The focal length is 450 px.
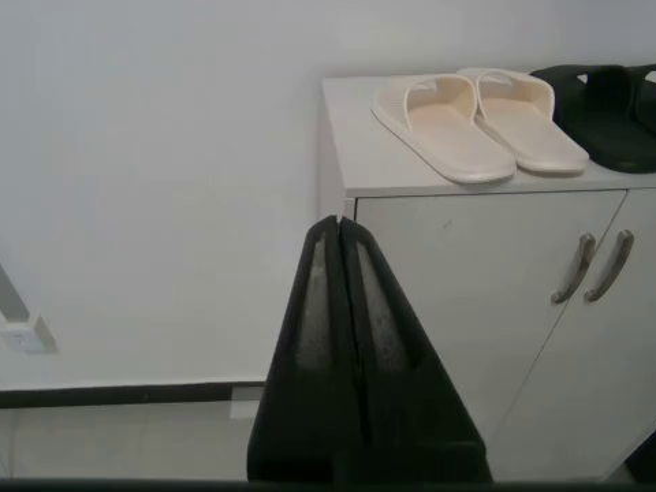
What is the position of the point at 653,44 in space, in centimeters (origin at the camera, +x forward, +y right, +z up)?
(54.9, 38.6, 23.9)

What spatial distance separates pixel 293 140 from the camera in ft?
1.807

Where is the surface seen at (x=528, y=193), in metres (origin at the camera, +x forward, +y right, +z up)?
(0.342, 0.149, 0.039)

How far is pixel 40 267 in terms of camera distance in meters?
0.627

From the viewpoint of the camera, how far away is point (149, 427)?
82.7cm

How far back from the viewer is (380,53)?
1.667 ft

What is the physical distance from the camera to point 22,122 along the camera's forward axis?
49.5 centimetres

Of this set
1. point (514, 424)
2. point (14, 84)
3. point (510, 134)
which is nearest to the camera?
point (510, 134)

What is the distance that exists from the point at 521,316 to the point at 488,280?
7.2cm

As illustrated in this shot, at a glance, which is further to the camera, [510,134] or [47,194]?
[47,194]

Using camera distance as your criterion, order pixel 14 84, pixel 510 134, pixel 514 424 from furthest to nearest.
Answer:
pixel 514 424 → pixel 14 84 → pixel 510 134

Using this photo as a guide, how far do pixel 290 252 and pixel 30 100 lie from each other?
1.227ft

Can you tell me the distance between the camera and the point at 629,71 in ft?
1.315

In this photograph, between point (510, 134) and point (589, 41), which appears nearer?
point (510, 134)

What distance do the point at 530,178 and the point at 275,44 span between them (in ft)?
1.000

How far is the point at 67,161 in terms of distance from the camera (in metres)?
0.532

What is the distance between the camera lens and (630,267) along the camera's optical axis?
16.13 inches

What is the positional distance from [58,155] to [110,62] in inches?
5.51

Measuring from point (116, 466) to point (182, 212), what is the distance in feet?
1.694

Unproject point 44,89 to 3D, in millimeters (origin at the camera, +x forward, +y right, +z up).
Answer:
(477, -317, 175)

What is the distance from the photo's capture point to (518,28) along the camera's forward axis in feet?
1.683

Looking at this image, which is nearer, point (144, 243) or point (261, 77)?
point (261, 77)

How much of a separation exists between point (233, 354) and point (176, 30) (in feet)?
1.798
